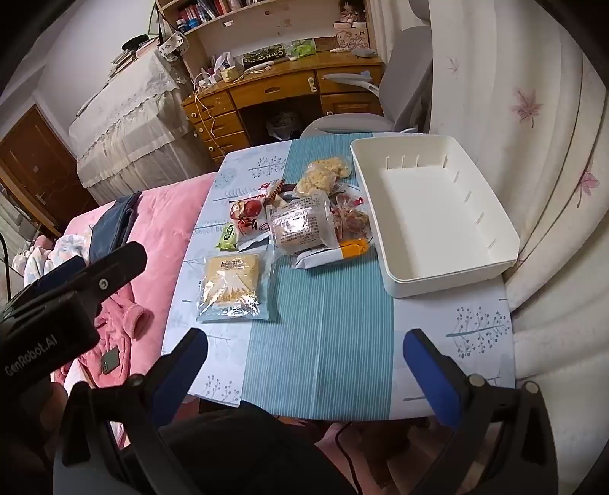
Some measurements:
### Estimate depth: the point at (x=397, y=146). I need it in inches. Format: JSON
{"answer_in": 16.8}

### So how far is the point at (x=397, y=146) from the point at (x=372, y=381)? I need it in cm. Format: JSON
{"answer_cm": 45.1}

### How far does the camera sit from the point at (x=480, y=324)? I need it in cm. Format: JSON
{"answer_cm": 29.2}

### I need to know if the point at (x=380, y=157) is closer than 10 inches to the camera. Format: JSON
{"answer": false}

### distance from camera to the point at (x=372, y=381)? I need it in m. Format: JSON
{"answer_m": 0.297}

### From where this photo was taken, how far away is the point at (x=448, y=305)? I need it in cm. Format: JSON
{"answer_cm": 32.2}

